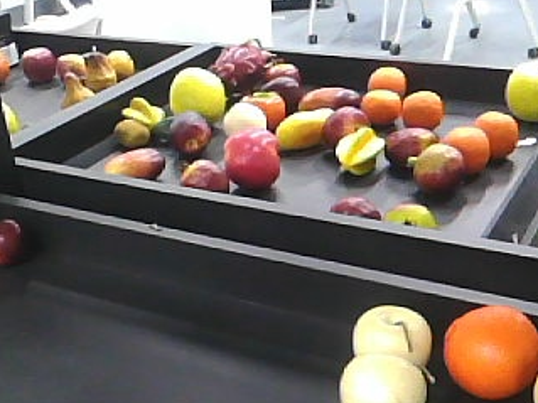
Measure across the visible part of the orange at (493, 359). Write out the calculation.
Physical size ≈ 9.1 cm
Endpoints: (493, 306), (493, 398)
Size in pixels = 398 - 306 = 92 px
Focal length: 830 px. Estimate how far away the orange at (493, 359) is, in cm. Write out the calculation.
Depth = focal length · physical size / size in pixels = 830 · 9.1 / 92 = 82.1 cm
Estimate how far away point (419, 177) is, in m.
1.24
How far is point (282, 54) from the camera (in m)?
1.76
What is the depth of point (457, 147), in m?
1.27
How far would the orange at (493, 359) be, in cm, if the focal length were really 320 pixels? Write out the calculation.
Depth = focal length · physical size / size in pixels = 320 · 9.1 / 92 = 31.7 cm
